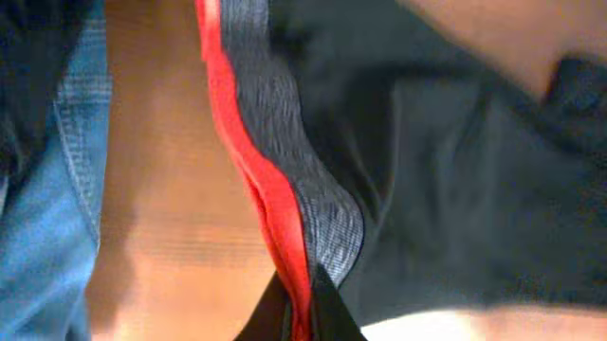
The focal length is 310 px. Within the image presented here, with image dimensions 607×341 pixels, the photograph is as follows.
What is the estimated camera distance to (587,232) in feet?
1.157

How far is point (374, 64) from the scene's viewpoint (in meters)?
0.283

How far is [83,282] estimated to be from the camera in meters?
0.225

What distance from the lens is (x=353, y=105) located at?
0.924ft

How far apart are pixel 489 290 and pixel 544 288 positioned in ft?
0.243

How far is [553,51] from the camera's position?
0.318m

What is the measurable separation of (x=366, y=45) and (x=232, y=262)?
229mm

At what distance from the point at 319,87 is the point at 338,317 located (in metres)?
0.237

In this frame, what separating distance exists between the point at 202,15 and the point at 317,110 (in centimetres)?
11.9

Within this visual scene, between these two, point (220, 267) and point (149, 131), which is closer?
point (149, 131)

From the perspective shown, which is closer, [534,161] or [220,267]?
[220,267]

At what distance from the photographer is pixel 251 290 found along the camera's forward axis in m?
0.281

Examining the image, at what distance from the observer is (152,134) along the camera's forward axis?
0.809 ft

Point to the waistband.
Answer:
[313, 208]

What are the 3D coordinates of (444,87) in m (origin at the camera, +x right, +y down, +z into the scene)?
(0.135, -0.081, 0.295)

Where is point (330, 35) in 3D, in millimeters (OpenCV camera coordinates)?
(23, -119, 268)

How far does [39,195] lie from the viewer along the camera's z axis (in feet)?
0.665

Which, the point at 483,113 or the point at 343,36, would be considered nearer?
the point at 343,36
